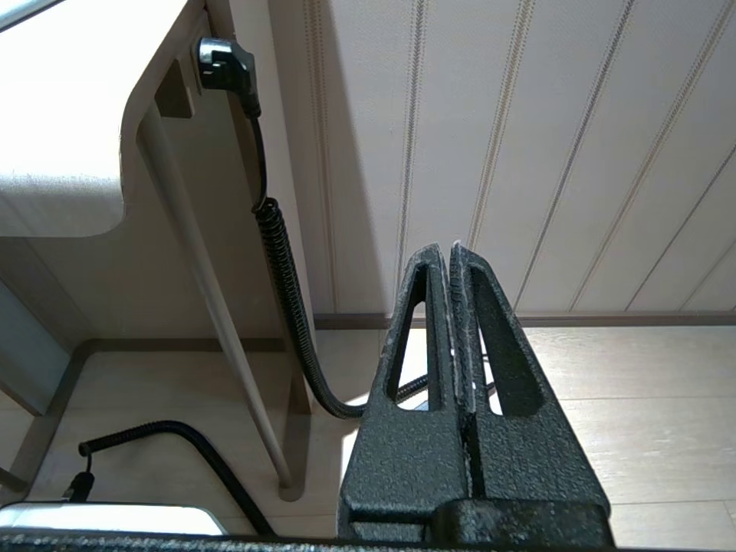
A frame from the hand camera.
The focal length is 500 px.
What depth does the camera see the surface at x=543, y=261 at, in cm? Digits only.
95.7
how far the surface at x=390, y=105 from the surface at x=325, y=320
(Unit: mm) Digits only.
518
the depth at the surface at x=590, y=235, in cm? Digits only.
90.2
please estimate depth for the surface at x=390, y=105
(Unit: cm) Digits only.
69.4
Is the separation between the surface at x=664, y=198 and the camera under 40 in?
Yes.
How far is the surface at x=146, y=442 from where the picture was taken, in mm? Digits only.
955
